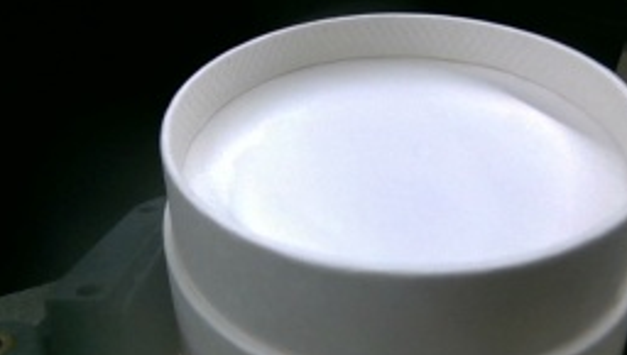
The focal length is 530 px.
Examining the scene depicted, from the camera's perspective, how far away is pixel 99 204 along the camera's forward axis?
4.117 feet

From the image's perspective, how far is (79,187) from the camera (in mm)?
1223

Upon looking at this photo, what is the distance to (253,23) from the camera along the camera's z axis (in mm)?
1173

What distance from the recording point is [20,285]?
1.326m

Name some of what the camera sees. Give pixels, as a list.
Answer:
- top cup [410,253]

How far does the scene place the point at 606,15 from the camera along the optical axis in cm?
118.3

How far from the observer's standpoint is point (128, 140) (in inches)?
47.18

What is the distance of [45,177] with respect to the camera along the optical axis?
3.905ft
